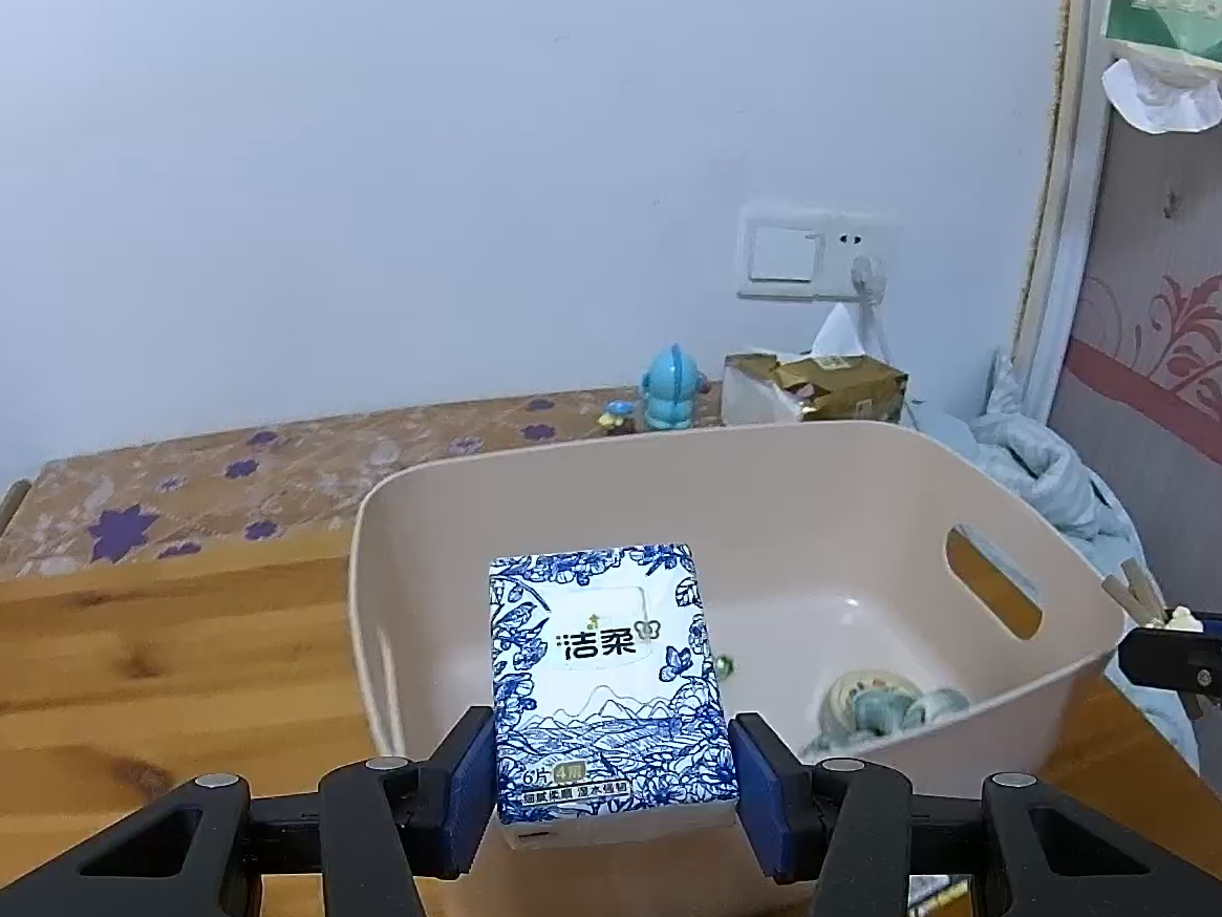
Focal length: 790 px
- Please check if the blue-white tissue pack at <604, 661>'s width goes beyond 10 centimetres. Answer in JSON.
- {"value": false}
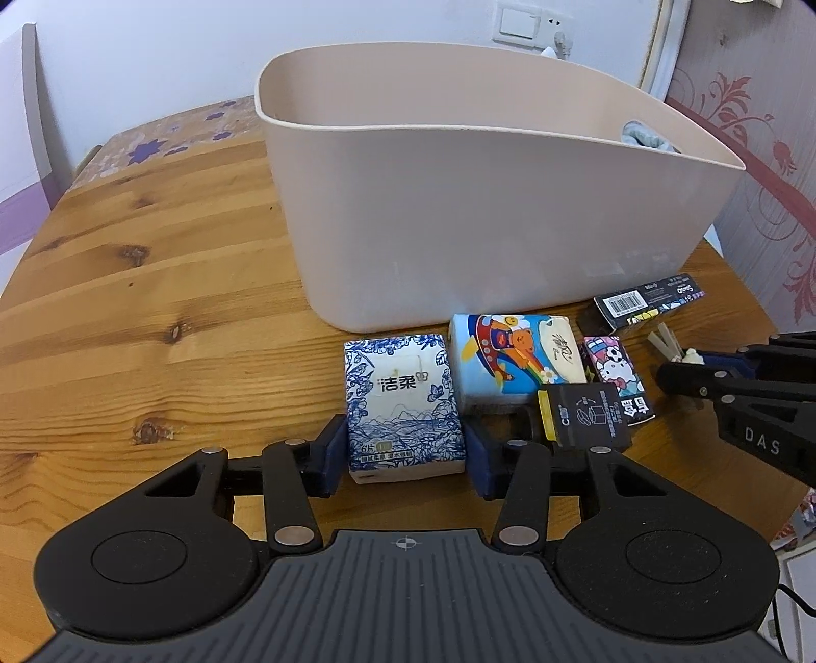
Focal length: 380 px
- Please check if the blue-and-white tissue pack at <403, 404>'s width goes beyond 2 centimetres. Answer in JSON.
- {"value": true}
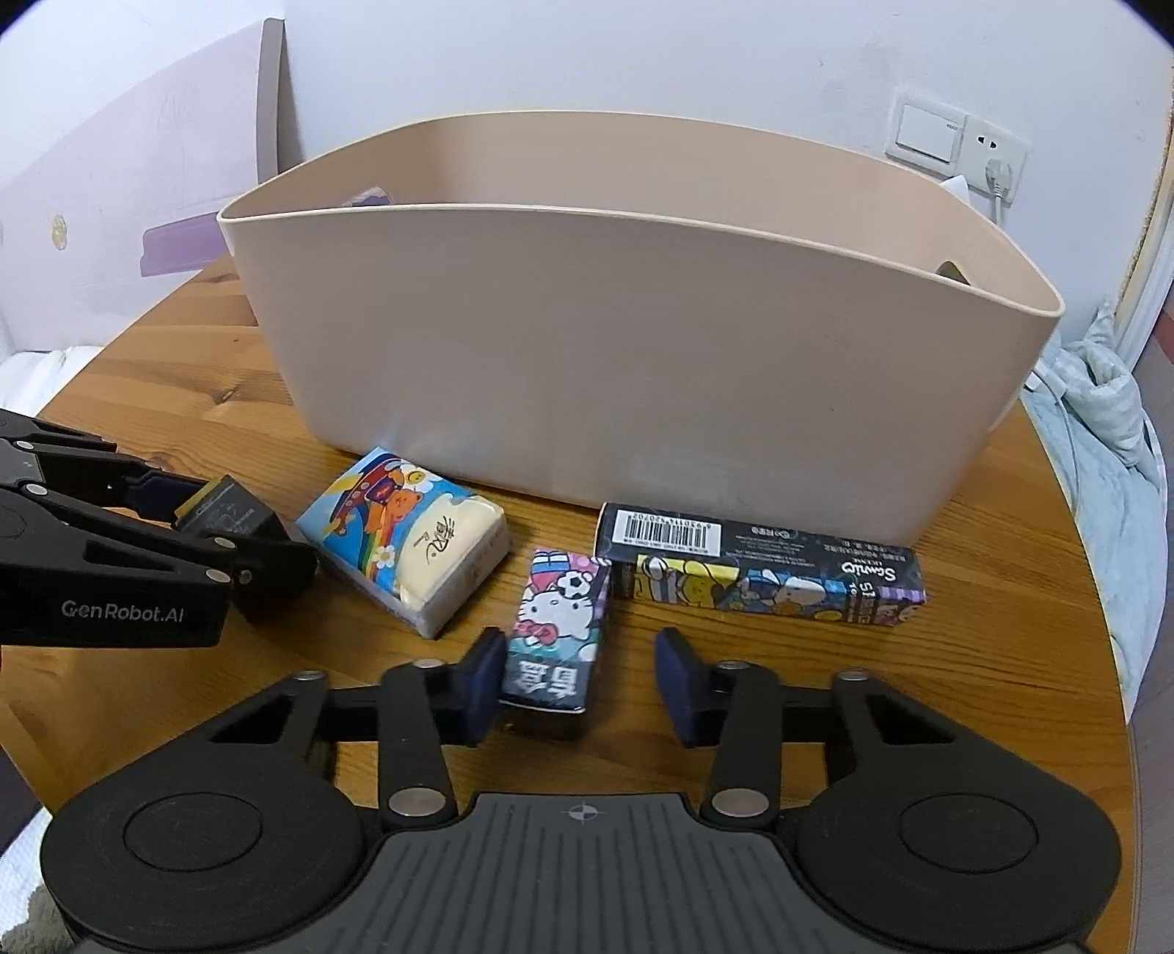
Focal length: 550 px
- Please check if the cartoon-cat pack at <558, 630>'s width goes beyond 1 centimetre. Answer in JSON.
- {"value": true}
